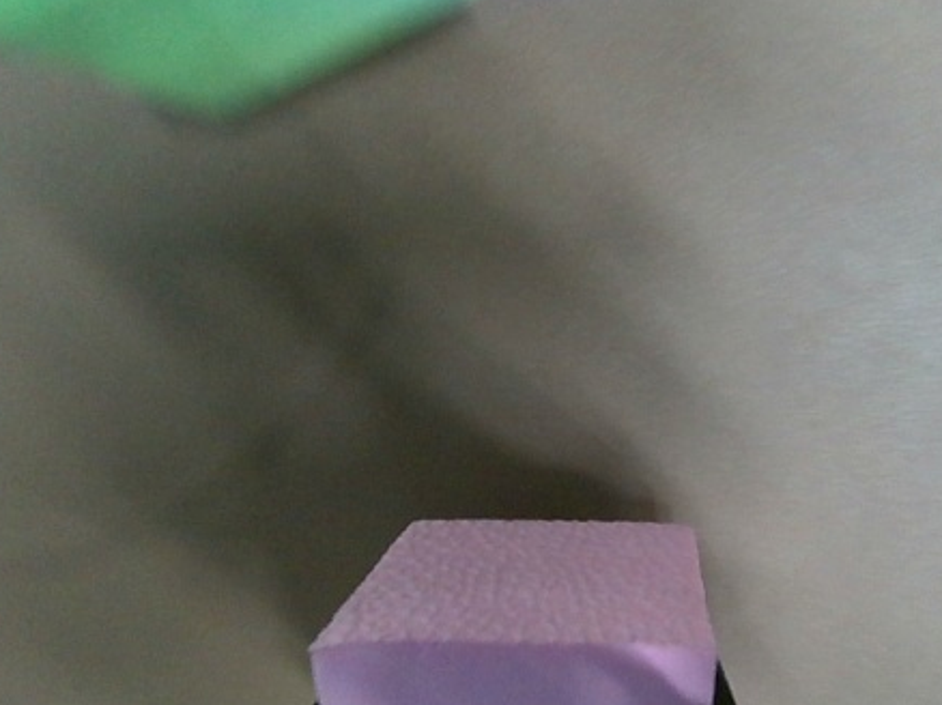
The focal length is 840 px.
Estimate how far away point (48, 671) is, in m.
0.212
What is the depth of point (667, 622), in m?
0.118
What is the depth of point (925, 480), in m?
0.178
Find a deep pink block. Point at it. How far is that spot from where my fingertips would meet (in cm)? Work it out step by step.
Where the fingertips would meet: pixel (537, 673), depth ≈ 16.4 cm
Deep pink block: pixel (517, 669), depth ≈ 11.1 cm
Forward = object depth - fingertip depth = 11.1 - 16.4 = -5.3 cm
Right of the fingertips ≈ 0.1 cm
Down from the fingertips ≈ -2.0 cm
Distance = √(forward² + right² + down²) = √((-5.3)² + 0.1² + (-2.0)²) = 5.7 cm
